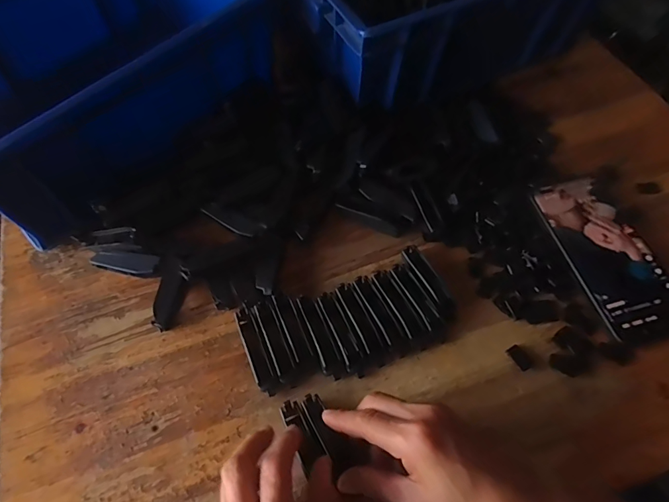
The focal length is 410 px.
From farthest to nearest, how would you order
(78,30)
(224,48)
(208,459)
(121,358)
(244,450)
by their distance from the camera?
(78,30), (224,48), (121,358), (208,459), (244,450)

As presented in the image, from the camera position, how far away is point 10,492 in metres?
0.291

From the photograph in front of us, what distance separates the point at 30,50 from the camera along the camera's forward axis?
0.478m

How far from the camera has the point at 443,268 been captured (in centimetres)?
40.0

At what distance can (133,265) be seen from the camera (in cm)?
37.1

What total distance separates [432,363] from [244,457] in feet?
0.575

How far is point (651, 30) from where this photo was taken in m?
0.685

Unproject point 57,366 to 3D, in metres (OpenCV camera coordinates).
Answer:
(-0.241, 0.101, 0.336)

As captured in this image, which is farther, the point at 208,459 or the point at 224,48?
the point at 224,48

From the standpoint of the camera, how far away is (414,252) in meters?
0.388

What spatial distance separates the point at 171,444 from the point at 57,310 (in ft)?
0.553

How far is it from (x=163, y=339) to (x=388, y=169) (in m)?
0.273

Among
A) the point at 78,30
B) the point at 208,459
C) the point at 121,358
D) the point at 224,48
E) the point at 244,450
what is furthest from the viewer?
the point at 78,30

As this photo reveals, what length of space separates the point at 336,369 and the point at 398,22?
1.031ft

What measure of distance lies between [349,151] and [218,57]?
0.513 ft

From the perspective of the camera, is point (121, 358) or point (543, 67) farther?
point (543, 67)

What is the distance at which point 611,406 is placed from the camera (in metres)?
0.342

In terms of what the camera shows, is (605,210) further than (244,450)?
Yes

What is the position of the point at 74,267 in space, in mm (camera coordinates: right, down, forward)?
(-256, 16, 381)

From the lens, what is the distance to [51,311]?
1.177 feet

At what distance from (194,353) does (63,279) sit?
0.504 feet

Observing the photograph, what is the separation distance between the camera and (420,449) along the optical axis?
0.826 ft

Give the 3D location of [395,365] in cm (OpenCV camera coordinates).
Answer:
(5.1, 9.8, 35.5)
